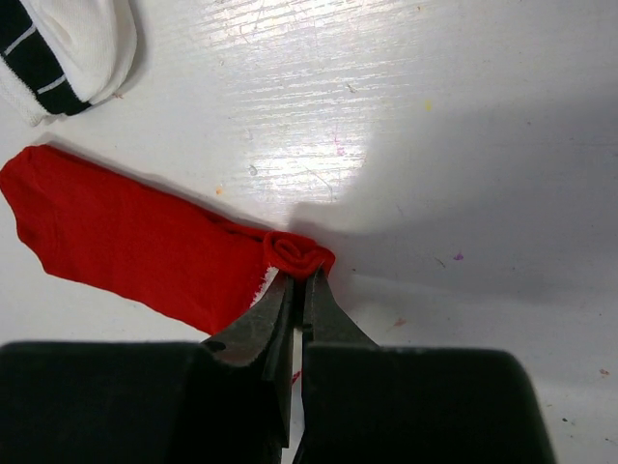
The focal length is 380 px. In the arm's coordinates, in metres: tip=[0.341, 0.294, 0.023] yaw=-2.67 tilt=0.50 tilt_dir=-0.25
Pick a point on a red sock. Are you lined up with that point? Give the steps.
Red sock: pixel (103, 231)
Spot straight below the gripper: (315, 260)
Error right in the picture ≈ -0.112 m
Error up in the picture ≈ -0.006 m (as if seen from straight overhead; perspective puts the point's pixel above the landing spot)
Picture right, in the arm's axes = (cos(yaw), sin(yaw)) = (cos(-2.67), sin(-2.67)) = (-0.891, -0.454)
Picture up, in the arm's axes = (-sin(yaw), cos(yaw)) = (0.454, -0.891)
Move = error right × picture right + error up × picture up = -0.112 × (-0.891, -0.454) + (-0.006) × (0.454, -0.891) = (0.097, 0.056) m
Goal = tip + move = (0.341, 0.294) + (0.097, 0.056) = (0.438, 0.350) m
Length of the move = √(0.097² + 0.056²) = 0.112 m
Lined up (within 0.02 m)? 0.112 ≥ 0.02, so no
